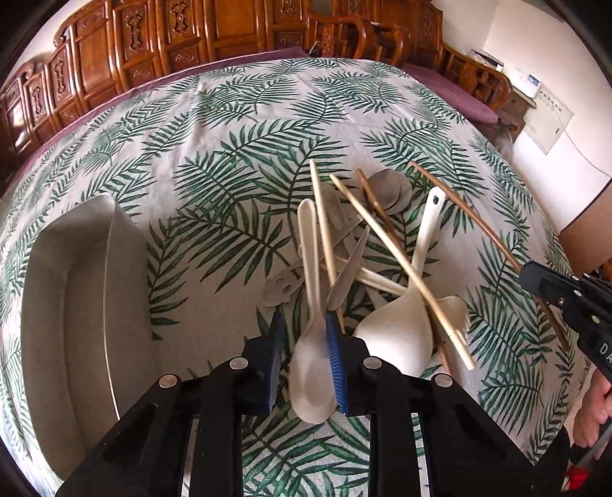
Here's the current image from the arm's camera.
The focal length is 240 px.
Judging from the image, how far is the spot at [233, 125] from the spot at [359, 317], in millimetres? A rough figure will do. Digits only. 256
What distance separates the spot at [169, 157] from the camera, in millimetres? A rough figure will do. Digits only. 216
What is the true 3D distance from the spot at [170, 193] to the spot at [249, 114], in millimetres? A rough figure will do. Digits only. 153
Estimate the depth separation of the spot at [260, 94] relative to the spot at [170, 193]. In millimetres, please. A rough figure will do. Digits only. 96
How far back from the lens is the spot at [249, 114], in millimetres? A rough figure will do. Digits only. 258
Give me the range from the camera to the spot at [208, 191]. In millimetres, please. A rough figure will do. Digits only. 194
